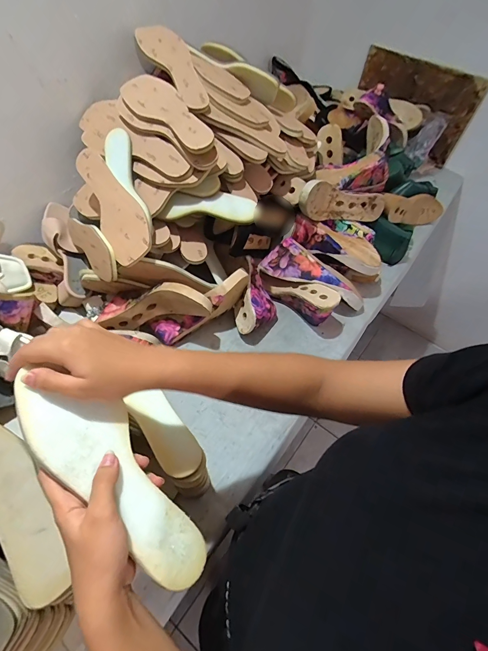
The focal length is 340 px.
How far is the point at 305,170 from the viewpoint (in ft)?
2.468

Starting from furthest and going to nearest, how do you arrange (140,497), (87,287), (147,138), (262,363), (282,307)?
(282,307), (87,287), (147,138), (262,363), (140,497)

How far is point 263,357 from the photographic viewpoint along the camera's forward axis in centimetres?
37.3

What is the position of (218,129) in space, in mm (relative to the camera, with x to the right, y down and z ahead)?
(-50, -382, 653)

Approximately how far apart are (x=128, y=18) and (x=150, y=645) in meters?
0.968

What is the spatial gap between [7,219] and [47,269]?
0.131 meters

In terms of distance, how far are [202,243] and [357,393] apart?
47.3 centimetres

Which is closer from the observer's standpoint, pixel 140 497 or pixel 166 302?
pixel 140 497

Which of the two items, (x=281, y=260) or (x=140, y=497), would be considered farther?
(x=281, y=260)

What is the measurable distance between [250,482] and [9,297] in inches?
19.32

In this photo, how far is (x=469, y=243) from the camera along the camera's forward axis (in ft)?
4.507

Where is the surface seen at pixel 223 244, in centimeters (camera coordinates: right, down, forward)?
(-4.8, -18.7, 77.9)

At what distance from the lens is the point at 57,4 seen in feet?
1.856

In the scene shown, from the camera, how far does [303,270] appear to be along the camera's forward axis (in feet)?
2.406

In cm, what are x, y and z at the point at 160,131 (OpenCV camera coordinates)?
(-15.2, -35.3, 61.2)

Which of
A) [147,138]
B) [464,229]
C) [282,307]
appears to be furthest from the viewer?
[464,229]

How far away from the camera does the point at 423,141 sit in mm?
1039

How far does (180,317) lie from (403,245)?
566mm

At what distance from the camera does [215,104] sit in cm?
65.5

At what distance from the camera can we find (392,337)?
5.449 ft

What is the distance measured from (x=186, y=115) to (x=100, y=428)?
21.73 inches

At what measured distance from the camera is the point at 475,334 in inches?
65.54

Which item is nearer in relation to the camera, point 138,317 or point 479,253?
point 138,317
